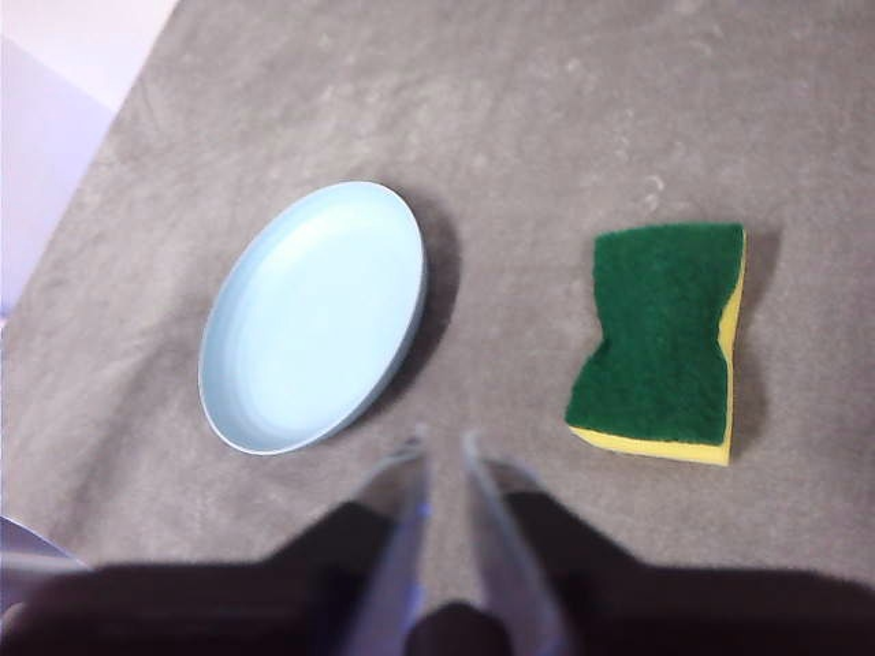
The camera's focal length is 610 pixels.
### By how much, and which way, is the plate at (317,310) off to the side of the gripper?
92 millimeters left

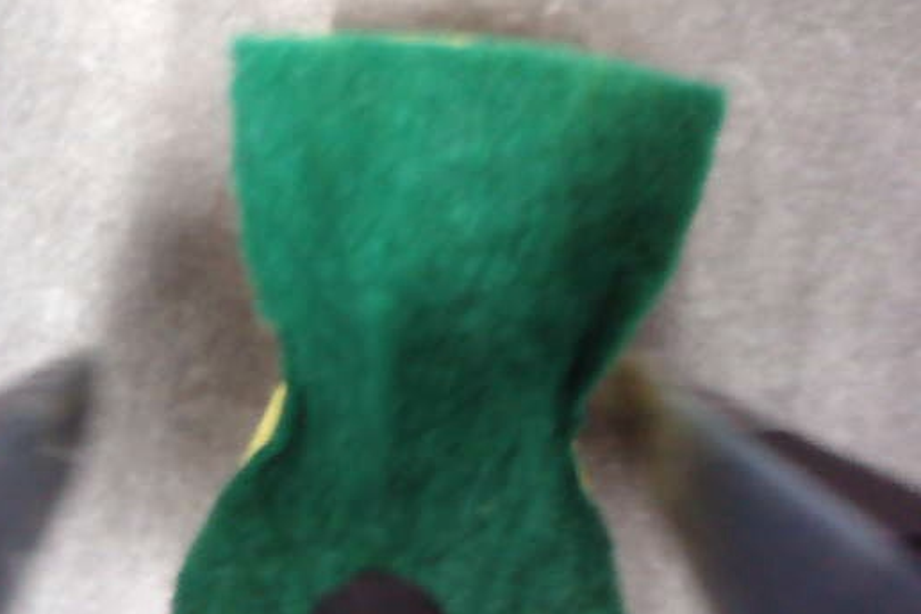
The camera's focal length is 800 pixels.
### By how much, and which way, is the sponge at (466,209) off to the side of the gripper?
13 millimeters right

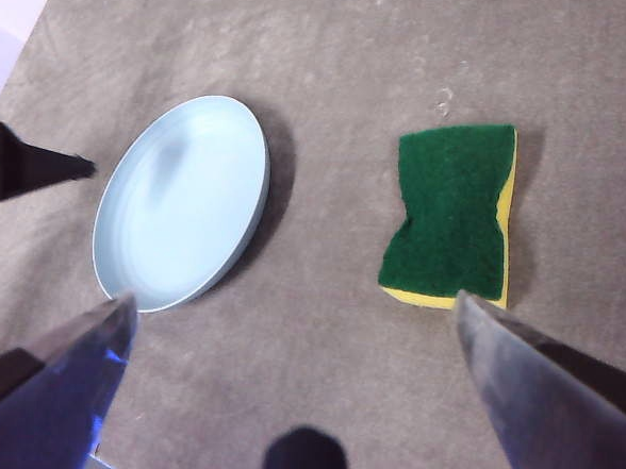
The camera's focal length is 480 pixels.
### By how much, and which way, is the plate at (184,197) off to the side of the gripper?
102 millimeters left

